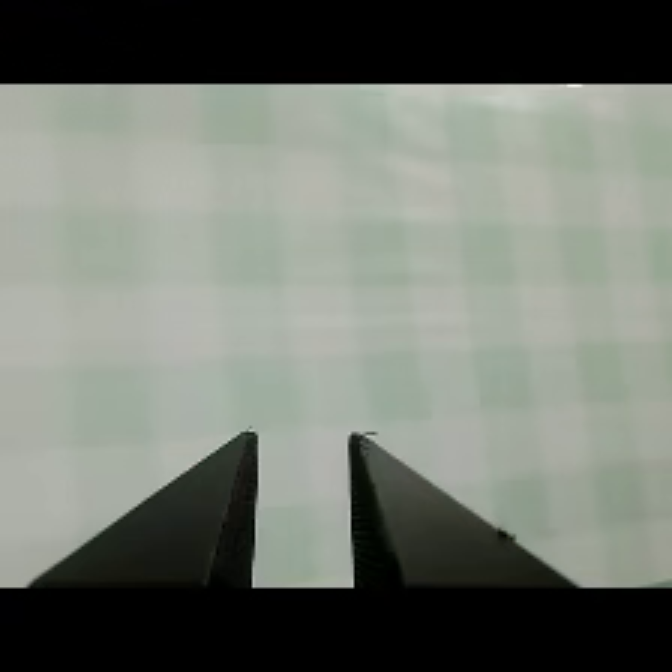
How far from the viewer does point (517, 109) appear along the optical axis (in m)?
0.47

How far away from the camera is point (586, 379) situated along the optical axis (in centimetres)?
46.6

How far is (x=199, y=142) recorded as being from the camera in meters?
0.39

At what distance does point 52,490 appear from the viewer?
0.33m

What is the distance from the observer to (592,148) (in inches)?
19.47

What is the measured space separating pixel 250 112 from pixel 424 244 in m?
0.13

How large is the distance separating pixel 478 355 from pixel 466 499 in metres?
0.09

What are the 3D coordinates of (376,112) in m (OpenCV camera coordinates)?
(0.038, -0.141, 0.431)

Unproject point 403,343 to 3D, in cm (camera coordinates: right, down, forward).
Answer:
(5.2, -0.2, 41.7)

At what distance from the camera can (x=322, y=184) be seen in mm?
411

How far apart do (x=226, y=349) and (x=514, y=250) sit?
20.1cm

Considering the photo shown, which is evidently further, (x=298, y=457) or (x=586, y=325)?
(x=586, y=325)

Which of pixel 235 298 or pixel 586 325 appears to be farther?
pixel 586 325

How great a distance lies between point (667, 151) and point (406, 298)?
0.25 m

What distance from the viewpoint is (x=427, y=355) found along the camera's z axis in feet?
1.39

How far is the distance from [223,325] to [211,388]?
0.03 meters

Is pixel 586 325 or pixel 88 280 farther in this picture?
pixel 586 325

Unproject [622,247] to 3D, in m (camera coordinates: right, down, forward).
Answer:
(0.212, -0.068, 0.493)

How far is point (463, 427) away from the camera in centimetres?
42.5

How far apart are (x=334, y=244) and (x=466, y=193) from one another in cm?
10.0

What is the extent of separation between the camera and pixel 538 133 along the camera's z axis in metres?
0.48
